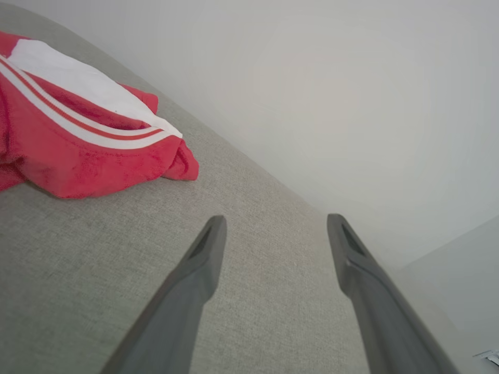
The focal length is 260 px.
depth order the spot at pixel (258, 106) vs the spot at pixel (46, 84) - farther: The spot at pixel (258, 106).
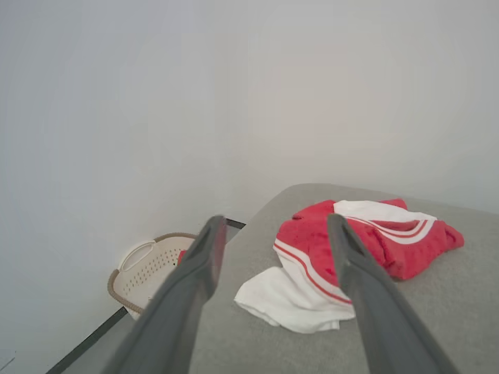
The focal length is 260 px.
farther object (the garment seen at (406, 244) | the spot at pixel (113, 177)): The spot at pixel (113, 177).
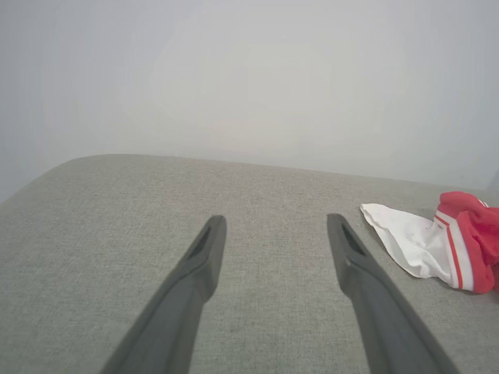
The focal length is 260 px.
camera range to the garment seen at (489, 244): 8.9 inches.
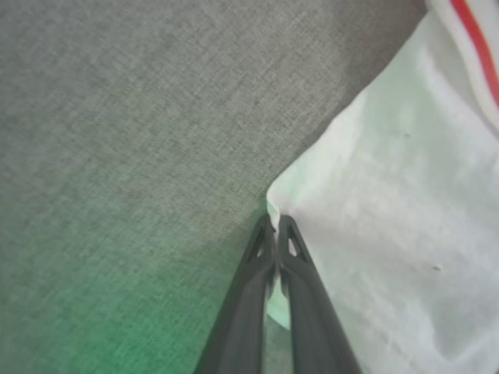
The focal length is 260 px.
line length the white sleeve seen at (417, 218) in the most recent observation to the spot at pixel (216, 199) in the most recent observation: 3.4 inches.
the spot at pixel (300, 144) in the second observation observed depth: 28.7 inches.
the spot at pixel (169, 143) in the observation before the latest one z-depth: 25.1 inches.
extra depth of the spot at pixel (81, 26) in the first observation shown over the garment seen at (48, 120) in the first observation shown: 11.3 inches.
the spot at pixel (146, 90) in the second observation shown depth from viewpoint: 25.4 inches.
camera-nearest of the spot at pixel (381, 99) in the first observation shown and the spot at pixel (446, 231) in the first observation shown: The spot at pixel (381, 99) in the first observation shown.
